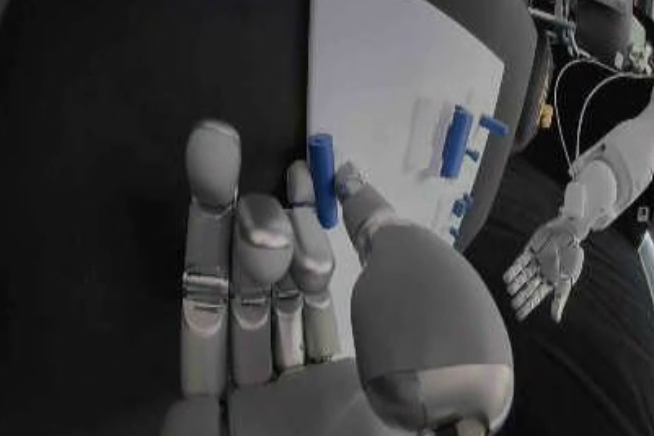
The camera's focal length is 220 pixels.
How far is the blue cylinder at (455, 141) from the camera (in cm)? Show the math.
Real size ≈ 5.8 cm
Opposite edges: (447, 176), (464, 110)
Apparent size = √((464 - 447)² + (176 - 110)²) = 68 px
Distance = focal length · real size / apparent size = 220 · 5.8 / 68 = 18.8 cm
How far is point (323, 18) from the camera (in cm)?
9.9
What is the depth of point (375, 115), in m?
0.15
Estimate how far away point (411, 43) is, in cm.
14.3
